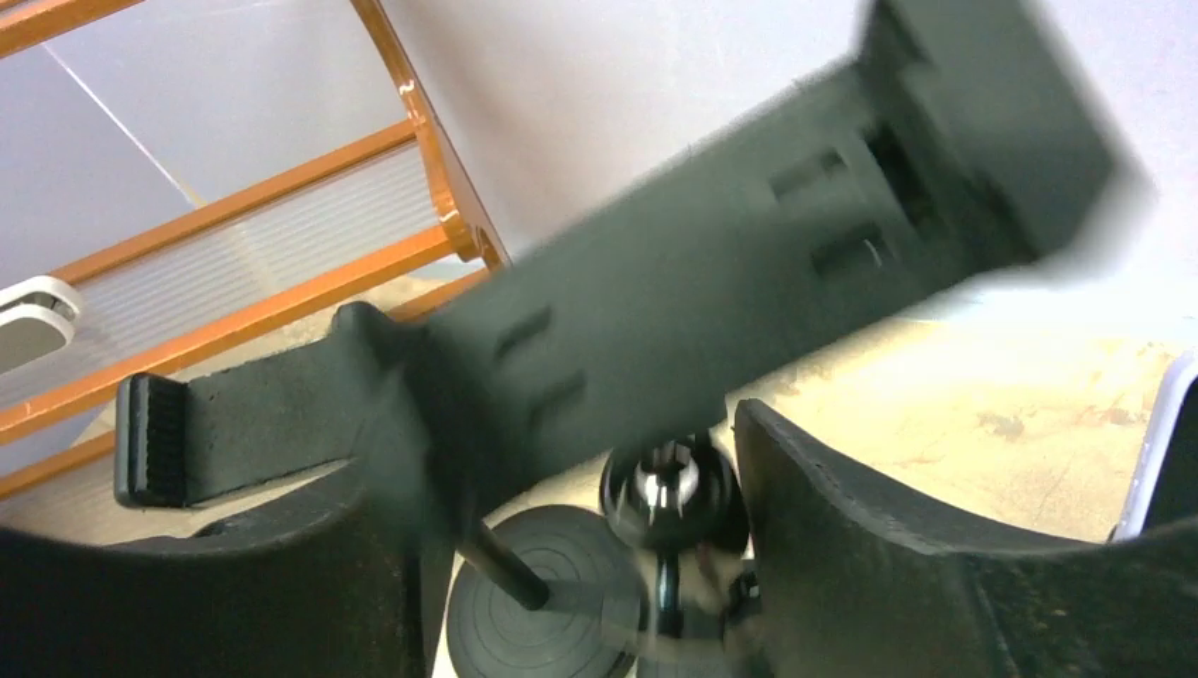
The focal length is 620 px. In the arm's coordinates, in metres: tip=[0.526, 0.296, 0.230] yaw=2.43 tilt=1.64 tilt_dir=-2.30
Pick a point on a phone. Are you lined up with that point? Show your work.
Phone: pixel (1161, 495)
Where the gripper would land if lowered vertically: (714, 654)
Gap right in the picture: about 0.144 m
Gap up in the picture: about -0.004 m
Picture right, in the arm's axes = (cos(yaw), sin(yaw)) = (cos(2.43), sin(2.43)) = (-0.757, 0.653)
Picture up, in the arm's axes = (-sin(yaw), cos(yaw)) = (-0.653, -0.757)
Move = gap right * picture right + gap up * picture up = 0.144 * (-0.757, 0.653) + (-0.004) * (-0.653, -0.757) = (-0.106, 0.097) m
Goal = tip + move = (0.526, 0.296) + (-0.106, 0.097) = (0.420, 0.393) m
Length of the move = sqrt((-0.106)^2 + 0.097^2) = 0.144 m
Lined up (within 0.02 m)? 0.144 >= 0.02, so no
